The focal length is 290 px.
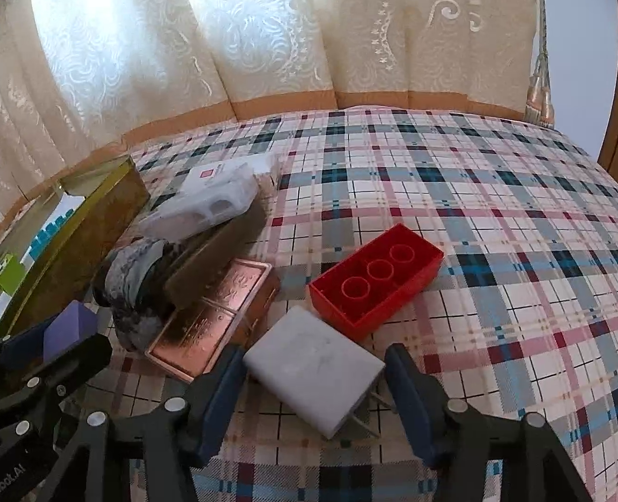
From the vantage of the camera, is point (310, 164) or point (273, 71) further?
point (273, 71)

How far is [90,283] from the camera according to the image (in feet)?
0.614

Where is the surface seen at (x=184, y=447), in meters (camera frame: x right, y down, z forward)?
(-0.034, 0.052, 0.058)

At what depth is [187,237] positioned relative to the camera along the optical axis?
0.160 m

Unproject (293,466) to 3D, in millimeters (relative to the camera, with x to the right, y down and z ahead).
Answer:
(-7, 87, 92)

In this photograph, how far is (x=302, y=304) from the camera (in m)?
0.150

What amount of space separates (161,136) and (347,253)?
1.331 ft

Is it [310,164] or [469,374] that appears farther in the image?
[310,164]

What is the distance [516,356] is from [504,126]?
0.351 m

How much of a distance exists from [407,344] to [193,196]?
15.8 centimetres

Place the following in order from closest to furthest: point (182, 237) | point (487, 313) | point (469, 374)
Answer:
point (469, 374), point (487, 313), point (182, 237)

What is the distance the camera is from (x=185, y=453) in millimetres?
57

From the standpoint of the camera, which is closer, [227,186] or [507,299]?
[507,299]

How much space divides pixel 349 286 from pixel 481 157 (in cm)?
22.6

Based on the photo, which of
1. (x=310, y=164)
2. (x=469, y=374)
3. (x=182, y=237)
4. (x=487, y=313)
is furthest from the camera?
(x=310, y=164)

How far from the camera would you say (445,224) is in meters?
0.180

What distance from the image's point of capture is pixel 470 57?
0.912 feet

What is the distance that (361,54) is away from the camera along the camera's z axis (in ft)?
1.006

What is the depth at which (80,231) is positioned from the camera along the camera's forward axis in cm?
18.0

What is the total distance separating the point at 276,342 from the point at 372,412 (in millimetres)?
51

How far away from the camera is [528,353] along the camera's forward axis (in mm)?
107

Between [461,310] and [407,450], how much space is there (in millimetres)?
77

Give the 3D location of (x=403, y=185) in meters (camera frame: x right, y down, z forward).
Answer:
(0.075, -0.053, 0.216)
